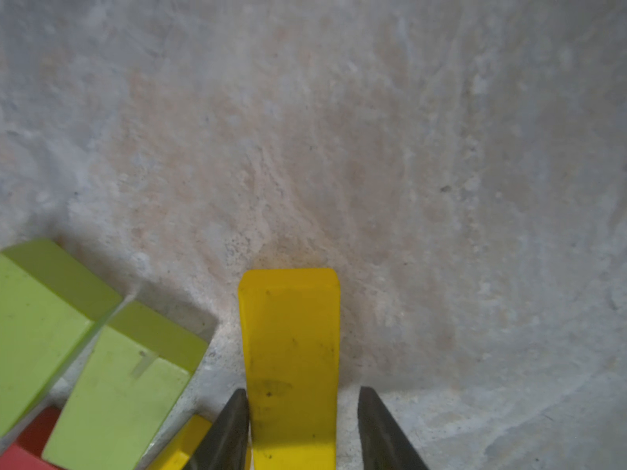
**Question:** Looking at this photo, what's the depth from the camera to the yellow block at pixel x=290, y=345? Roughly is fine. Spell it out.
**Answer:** eight centimetres

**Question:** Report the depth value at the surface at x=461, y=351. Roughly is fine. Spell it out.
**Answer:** ten centimetres

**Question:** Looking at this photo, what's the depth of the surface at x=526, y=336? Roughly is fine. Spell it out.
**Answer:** ten centimetres

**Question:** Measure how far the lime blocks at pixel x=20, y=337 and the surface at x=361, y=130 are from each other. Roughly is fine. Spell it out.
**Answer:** twelve centimetres

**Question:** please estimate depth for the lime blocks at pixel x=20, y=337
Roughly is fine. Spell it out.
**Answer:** seven centimetres

